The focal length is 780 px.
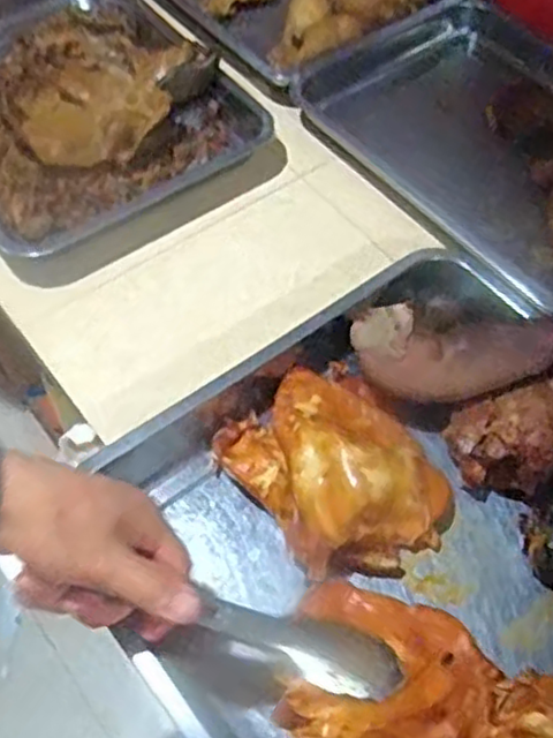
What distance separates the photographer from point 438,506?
53.7 cm

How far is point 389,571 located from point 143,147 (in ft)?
1.487

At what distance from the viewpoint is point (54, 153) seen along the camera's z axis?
715 mm

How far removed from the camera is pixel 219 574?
544 mm

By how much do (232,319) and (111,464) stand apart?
18.2 centimetres

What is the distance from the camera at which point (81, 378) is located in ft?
2.066

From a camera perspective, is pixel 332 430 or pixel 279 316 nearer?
pixel 332 430

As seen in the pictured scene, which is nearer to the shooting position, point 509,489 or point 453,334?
point 509,489

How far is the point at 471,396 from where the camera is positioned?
22.20 inches

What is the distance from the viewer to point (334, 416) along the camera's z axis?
58.5 centimetres

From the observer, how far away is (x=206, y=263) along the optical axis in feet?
2.271

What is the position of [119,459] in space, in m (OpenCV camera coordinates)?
(-0.109, 0.063, 0.542)

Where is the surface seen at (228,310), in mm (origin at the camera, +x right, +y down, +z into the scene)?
(-41, -50, 668)

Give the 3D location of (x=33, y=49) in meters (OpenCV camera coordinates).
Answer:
(-0.261, -0.344, 0.844)

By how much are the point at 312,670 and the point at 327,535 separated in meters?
0.105

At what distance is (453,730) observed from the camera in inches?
18.54

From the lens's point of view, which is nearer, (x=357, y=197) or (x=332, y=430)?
(x=332, y=430)

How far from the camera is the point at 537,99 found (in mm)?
830

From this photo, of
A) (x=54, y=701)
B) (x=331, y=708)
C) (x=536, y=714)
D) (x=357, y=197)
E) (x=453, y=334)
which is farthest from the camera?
(x=54, y=701)

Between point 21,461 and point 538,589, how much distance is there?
350mm

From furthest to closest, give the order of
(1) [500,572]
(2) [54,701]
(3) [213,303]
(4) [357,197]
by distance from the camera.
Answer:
(2) [54,701]
(4) [357,197]
(3) [213,303]
(1) [500,572]

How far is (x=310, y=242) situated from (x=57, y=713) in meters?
1.057

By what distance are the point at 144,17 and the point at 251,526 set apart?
1.995ft
